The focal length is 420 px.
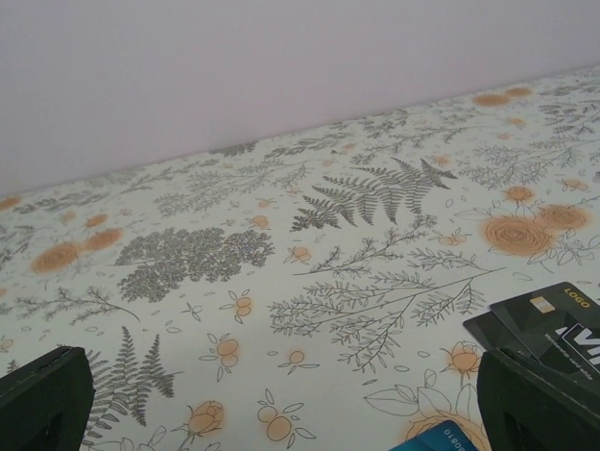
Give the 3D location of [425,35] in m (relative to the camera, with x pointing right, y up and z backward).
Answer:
(0.144, 0.218, -0.481)

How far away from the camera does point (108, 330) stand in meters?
0.268

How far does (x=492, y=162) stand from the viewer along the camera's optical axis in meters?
0.386

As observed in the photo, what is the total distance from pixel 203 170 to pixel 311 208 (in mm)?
151

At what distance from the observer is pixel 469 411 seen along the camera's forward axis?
0.200 m

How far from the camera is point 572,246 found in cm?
28.3

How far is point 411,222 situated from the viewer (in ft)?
1.070

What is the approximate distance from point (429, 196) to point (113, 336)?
263 mm

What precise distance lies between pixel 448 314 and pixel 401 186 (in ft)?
0.490

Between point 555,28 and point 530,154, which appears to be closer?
point 530,154

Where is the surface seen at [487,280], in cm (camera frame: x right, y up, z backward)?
(11.7, -3.4, -26.7)

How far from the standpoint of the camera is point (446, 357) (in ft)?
0.740

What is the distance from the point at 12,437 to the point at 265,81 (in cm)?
44.4

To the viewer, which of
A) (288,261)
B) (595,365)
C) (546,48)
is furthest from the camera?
(546,48)

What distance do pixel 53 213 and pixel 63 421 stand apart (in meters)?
0.389

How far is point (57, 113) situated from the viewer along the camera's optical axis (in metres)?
0.428

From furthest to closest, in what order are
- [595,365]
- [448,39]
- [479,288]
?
[448,39], [479,288], [595,365]

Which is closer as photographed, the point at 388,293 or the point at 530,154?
the point at 388,293

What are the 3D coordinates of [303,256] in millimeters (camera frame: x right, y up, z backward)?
(2, -23, -308)

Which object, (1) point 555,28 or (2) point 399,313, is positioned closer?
(2) point 399,313

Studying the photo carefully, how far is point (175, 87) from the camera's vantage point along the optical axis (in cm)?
44.5

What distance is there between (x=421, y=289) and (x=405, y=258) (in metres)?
0.032

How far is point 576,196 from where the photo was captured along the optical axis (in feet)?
1.073
